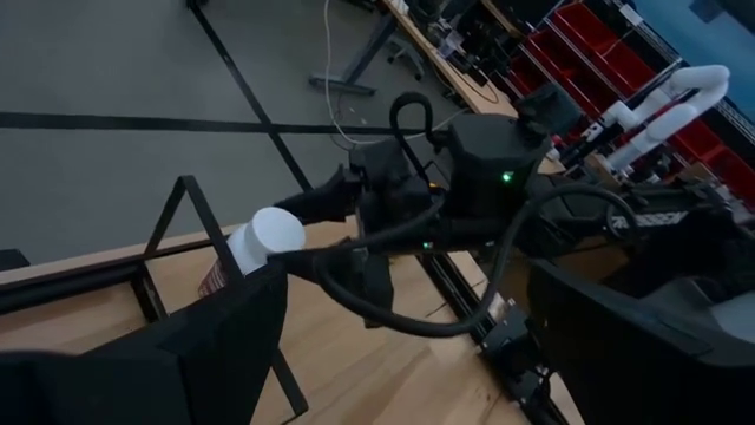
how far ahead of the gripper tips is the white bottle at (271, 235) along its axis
That'd be 202 millimetres.
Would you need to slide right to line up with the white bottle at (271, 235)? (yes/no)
no
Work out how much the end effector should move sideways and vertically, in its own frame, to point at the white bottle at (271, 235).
Shift 102 millimetres to the left and 70 millimetres down.
